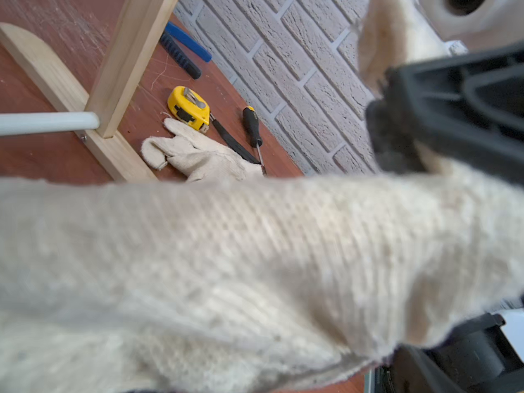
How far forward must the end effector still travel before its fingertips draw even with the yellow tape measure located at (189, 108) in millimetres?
310 mm
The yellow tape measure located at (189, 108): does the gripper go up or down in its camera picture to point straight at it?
Up
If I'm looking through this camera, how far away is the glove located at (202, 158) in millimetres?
313 mm
